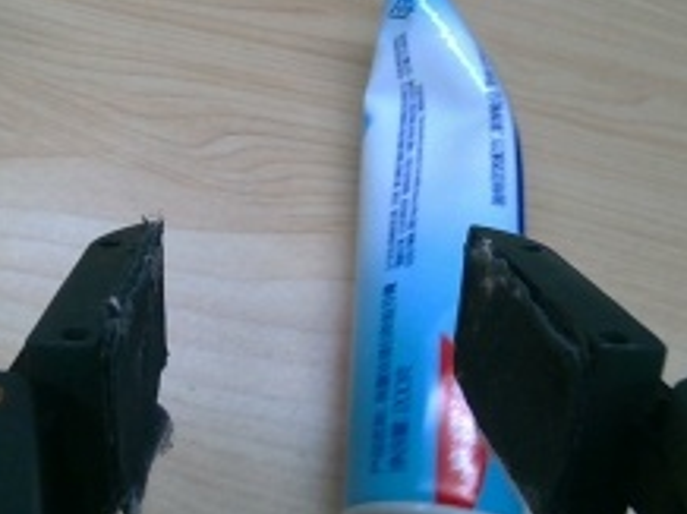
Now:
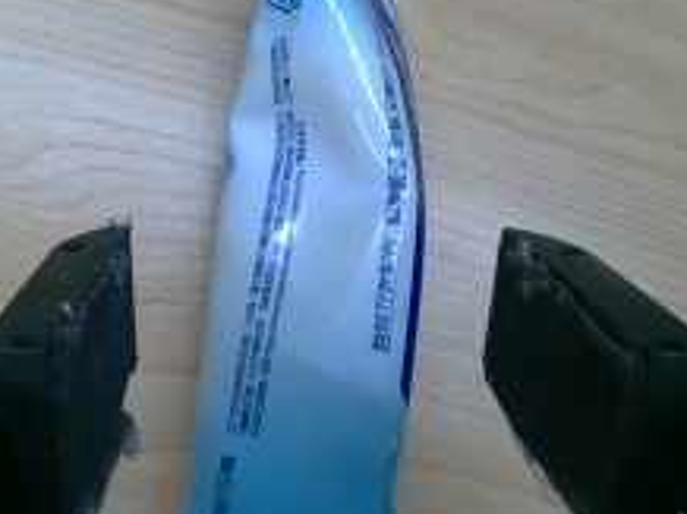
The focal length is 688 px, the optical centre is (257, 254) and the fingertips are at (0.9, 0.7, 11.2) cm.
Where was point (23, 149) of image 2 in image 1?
[208, 135]
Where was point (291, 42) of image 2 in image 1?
[408, 35]
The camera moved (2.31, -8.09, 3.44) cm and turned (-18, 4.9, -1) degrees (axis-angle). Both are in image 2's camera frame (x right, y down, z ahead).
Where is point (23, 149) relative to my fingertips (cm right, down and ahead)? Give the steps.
In image 1: (208, 135)
Lens distortion: small
Without the rotation = (208, 135) rotated by (18, -4.9, 1) degrees = (143, -113)
Parallax in y = -113 - 149 = -262 px
Pixels from centre = -113 - 254 = -367 px
Depth = (focal length * move down - pixels from centre * move ahead) / parallax = (688 * (-8.09) - (-367) * 3.44) / (-262) = (-5565.92 - (-1262.48)) / (-262) = -4303.44 / (-262) = 16.4 cm
Right of the camera = (x - centre x) * depth / focal length = (23 - 257) * 16.4 / 688 = -5.6 cm
Down from the camera = (y - centre y) * depth / focal length = (149 - 254) * 16.4 / 688 = -2.5 cm
Offset = (right, down, depth) - fingertips = (-5.6, -2.5, 16.4) - (0.9, 0.7, 11.2) = (-6.5, -3.2, 5.2) cm
Between the fingers? no
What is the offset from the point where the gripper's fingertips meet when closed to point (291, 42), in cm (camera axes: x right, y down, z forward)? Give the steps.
In image 1: (408, 35)
Lens distortion: small
Without the rotation = (408, 35) rotated by (18, -4.9, 1) degrees = (373, -230)
Parallax in y = -230 - 42 = -272 px
Pixels from centre = -230 - 254 = -484 px
Depth = (focal length * move down - pixels from centre * move ahead) / parallax = (688 * (-8.09) - (-484) * 3.44) / (-272) = (-5565.92 - (-1664.96)) / (-272) = -3900.96 / (-272) = 14.3 cm
Right of the camera = (x - centre x) * depth / focal length = (291 - 257) * 14.3 / 688 = 0.7 cm
Down from the camera = (y - centre y) * depth / focal length = (42 - 254) * 14.3 / 688 = -4.4 cm
Offset = (right, down, depth) - fingertips = (0.7, -4.4, 14.3) - (0.9, 0.7, 11.2) = (-0.2, -5.1, 3.1) cm
Between the fingers? no
